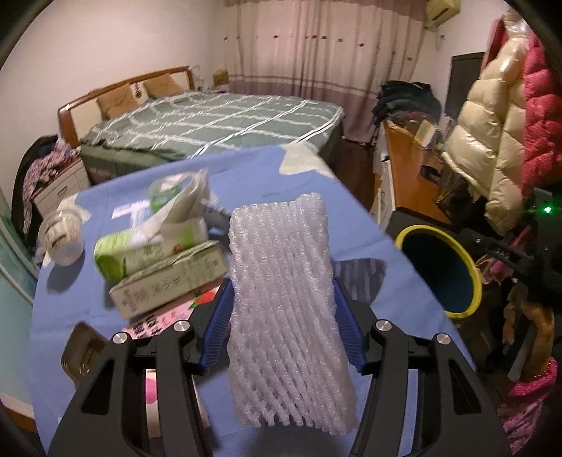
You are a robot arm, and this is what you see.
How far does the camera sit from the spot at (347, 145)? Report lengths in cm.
268.7 centimetres
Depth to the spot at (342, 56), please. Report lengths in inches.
79.6 inches
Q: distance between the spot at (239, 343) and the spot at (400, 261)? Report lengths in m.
0.267 metres
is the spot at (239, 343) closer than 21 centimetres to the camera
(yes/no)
yes
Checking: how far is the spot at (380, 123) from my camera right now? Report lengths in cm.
179.0 centimetres
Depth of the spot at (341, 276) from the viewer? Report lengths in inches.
10.1 inches
